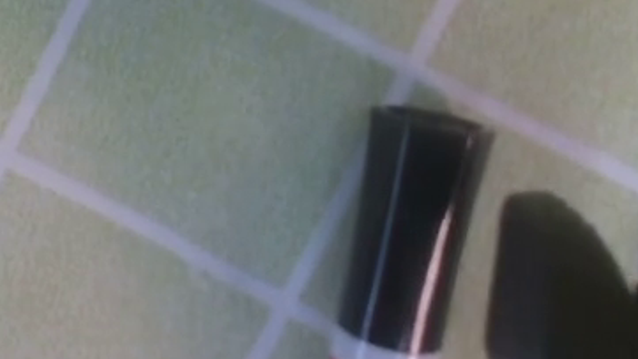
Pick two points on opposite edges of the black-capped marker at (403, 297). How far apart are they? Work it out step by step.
Physical size ≈ 1.4 cm
Edge pixels: (346, 287), (447, 305)
Size in the image = √((447 - 346)² + (305 - 287)²) = 103 px
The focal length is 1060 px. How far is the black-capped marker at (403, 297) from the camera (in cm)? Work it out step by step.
Depth = focal length × physical size / size in the image = 1060 × 1.4 / 103 = 14.4 cm
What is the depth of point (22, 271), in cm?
16.7
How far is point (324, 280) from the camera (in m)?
0.160
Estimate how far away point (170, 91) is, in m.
0.161
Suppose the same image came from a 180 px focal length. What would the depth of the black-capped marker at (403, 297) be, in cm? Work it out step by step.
Depth = focal length × physical size / size in the image = 180 × 1.4 / 103 = 2.4 cm
